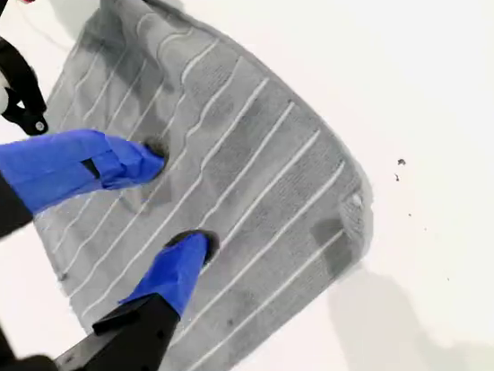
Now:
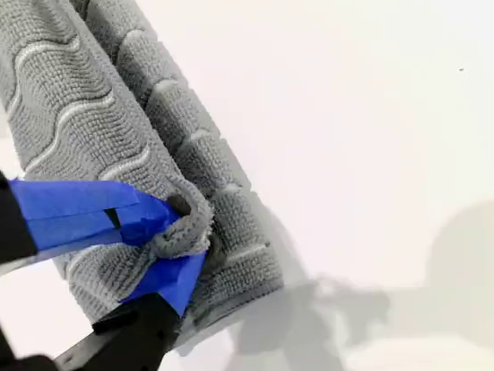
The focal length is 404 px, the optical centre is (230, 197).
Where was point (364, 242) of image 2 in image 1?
[302, 330]
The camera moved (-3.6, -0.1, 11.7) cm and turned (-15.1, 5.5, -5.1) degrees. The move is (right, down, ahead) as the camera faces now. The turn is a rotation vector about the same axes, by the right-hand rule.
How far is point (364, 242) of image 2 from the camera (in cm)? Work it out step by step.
Match in image 1: (302, 330)
Lens distortion: small
With the camera's turn undone = (302, 330) rotated by (15.1, -5.5, 5.1) degrees = (253, 222)
Shift in x = 253 − 364 = -111 px
Pixels from centre = 253 − 230 = 23 px
Depth = (focal length × move right − pixels from centre × move ahead) ÷ shift = (404 × (-3.6) − 23 × 11.7) ÷ (-111) = (-1454.4 − 269.1) ÷ (-111) = -1723.5 ÷ (-111) = 15.5 cm
